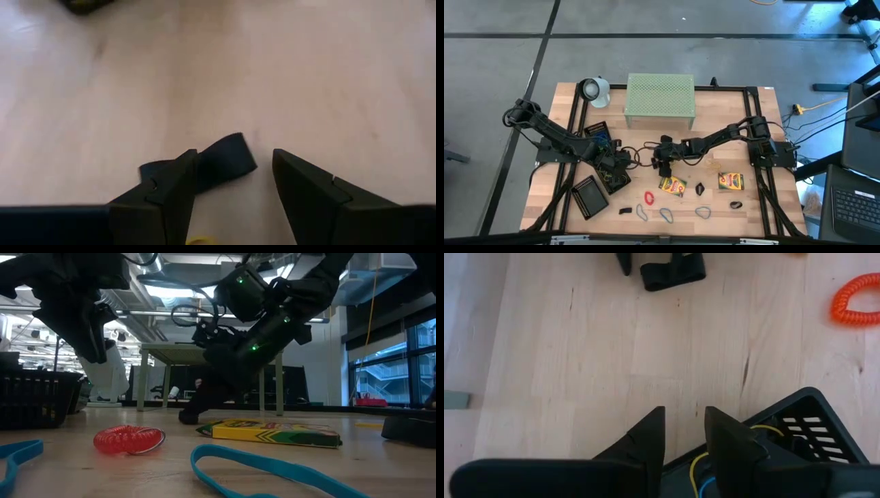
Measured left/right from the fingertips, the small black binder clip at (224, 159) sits 0.7 cm to the left.
